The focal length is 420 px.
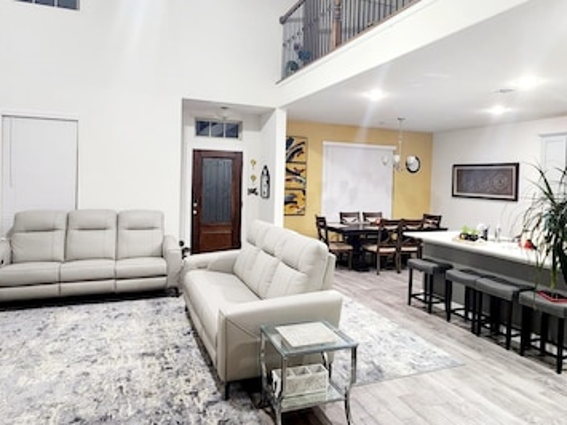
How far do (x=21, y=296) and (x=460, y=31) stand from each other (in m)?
4.64

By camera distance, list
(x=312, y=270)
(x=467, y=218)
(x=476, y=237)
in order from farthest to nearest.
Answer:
(x=467, y=218) > (x=476, y=237) > (x=312, y=270)

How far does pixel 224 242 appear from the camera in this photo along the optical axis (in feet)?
22.3

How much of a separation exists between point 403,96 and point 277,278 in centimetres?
296

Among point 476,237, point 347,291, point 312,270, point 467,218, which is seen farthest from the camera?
point 467,218

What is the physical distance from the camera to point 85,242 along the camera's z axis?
4.94 metres

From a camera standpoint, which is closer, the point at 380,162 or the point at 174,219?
the point at 174,219

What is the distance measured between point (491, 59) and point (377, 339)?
8.47ft

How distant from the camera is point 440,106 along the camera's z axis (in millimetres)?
5586

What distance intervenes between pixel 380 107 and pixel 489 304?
9.83ft

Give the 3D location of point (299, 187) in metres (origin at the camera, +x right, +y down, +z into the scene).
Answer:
(0.29, -0.45, 7.45)

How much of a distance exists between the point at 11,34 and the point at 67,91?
851 mm

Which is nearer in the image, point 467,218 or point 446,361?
point 446,361

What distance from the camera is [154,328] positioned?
156 inches

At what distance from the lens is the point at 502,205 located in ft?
23.2

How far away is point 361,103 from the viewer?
18.1 ft

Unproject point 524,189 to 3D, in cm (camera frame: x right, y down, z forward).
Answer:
(391, -38, 671)

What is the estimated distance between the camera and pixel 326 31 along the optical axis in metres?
6.22

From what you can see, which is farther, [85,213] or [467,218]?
[467,218]

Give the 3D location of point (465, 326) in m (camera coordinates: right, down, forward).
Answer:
(1.78, 1.10, 4.14)

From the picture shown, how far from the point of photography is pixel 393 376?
10.2ft

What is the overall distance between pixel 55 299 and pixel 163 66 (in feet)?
10.3

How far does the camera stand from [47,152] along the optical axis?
521cm
